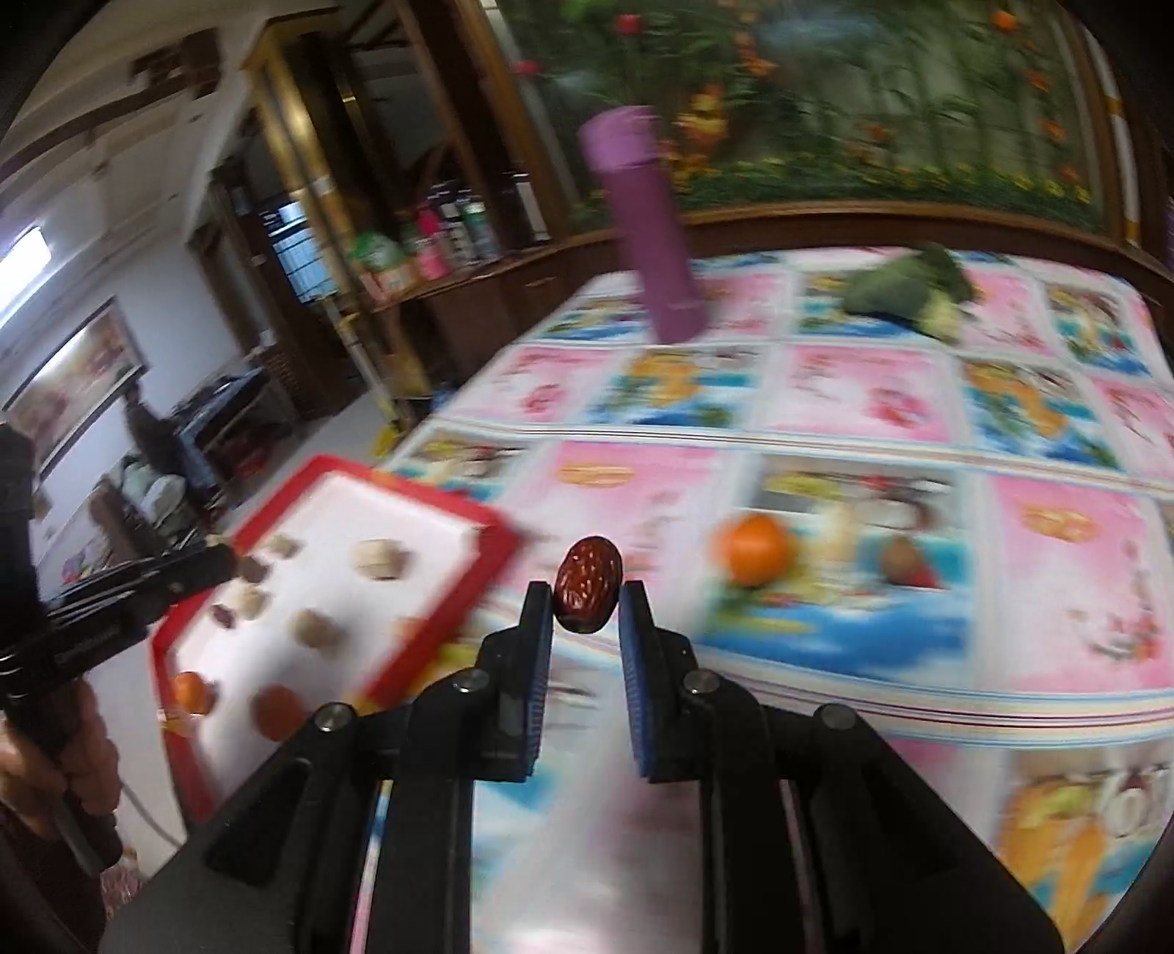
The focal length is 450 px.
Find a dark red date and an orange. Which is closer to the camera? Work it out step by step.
Dark red date: pixel (588, 577), depth ≈ 12.0 cm
Orange: pixel (756, 551), depth ≈ 17.4 cm
Compare the depths: 12.0 < 17.4
Closer: dark red date
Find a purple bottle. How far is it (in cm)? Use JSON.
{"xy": [617, 140], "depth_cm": 28.9}
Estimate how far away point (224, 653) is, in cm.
24.9
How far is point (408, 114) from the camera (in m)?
2.07
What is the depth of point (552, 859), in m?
0.12
